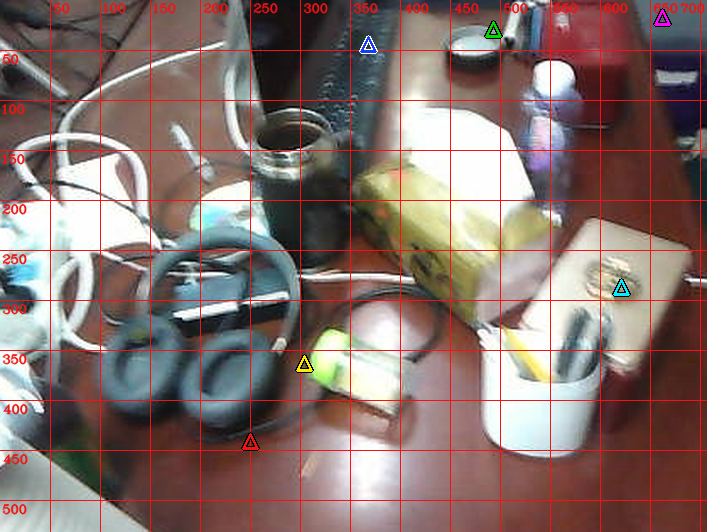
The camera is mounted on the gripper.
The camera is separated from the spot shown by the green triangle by one thousand one hundred fifty-eight millimetres.
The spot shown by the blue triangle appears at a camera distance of one thousand one hundred thirty-three millimetres.
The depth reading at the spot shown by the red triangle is six hundred sixty-seven millimetres.
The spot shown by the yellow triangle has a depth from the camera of seven hundred twenty-five millimetres.
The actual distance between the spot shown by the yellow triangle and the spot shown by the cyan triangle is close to two hundred ninety-three millimetres.
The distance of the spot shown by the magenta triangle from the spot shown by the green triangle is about seven hundred twenty-two millimetres.
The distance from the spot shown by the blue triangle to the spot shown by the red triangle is six hundred seventy-eight millimetres.
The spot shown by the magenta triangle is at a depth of one thousand six hundred eighty millimetres.
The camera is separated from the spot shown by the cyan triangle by six hundred thirty-five millimetres.
